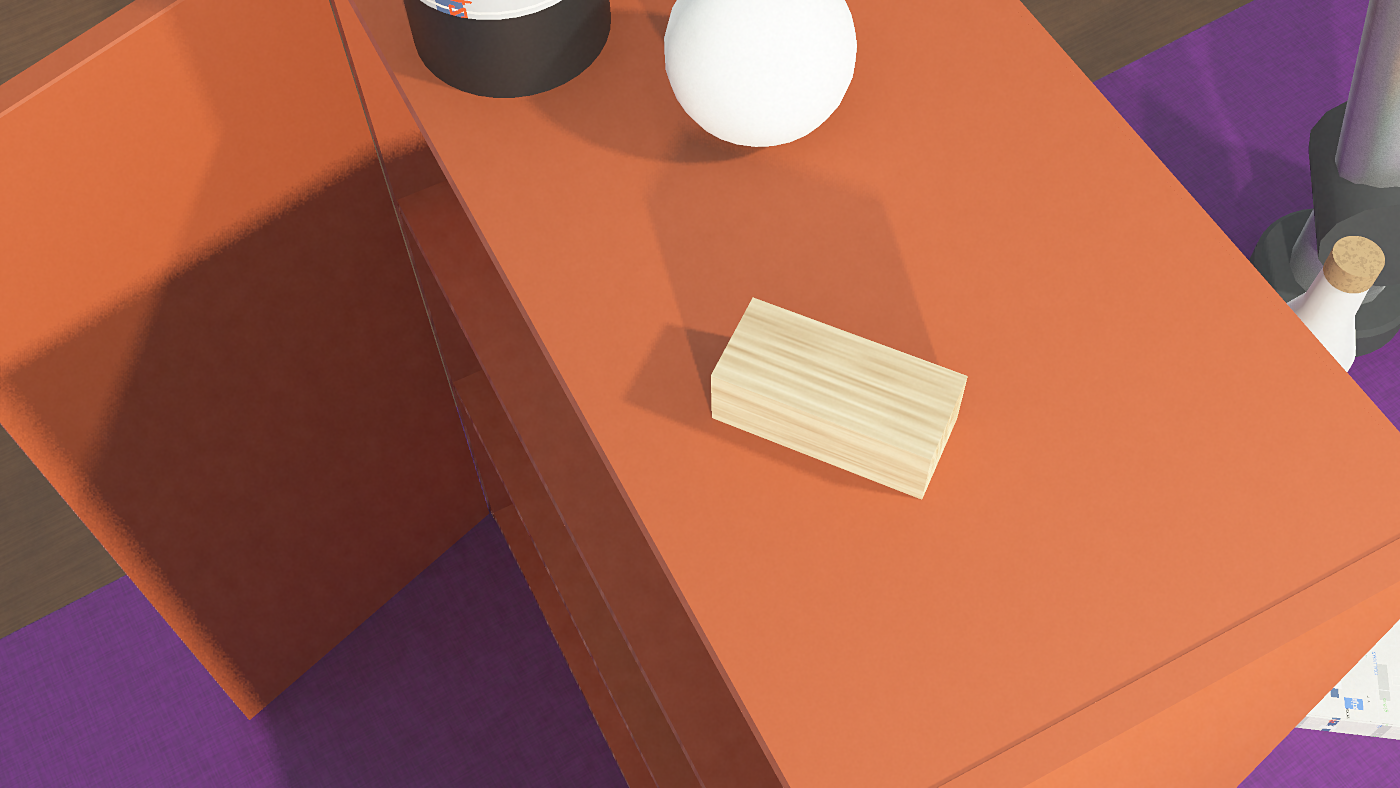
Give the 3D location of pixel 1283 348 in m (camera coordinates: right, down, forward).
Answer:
(0.192, -0.015, 0.496)

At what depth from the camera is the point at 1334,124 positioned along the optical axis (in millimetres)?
1045

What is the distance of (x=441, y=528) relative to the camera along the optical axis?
102.8cm

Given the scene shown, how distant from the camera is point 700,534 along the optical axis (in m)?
0.47

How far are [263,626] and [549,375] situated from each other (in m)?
0.34

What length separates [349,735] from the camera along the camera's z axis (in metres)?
0.99

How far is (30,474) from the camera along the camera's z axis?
6.165 ft

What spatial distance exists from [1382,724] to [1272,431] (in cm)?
57.4

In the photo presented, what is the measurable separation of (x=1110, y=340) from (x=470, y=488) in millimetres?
606

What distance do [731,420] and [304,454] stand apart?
43.5 cm

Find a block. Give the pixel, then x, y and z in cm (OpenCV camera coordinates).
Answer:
(836,397), at (4.2, 0.1, 46.0)

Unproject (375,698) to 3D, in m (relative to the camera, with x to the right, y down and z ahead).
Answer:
(-0.216, 0.202, 1.003)

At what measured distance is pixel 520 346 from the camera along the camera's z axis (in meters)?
0.71

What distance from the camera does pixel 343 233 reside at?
0.75 meters

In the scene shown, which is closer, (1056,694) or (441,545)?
(1056,694)

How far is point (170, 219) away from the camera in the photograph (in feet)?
2.16

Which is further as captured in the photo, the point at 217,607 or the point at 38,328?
the point at 217,607

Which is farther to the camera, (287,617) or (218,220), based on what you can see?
(287,617)
